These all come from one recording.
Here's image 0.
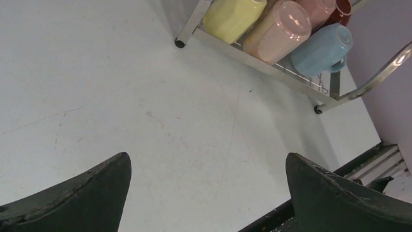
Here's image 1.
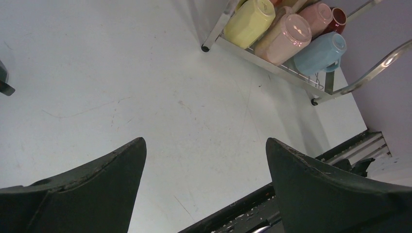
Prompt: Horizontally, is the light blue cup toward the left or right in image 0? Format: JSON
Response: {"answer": "right"}

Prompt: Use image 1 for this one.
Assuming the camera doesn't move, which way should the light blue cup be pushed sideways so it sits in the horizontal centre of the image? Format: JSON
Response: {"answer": "left"}

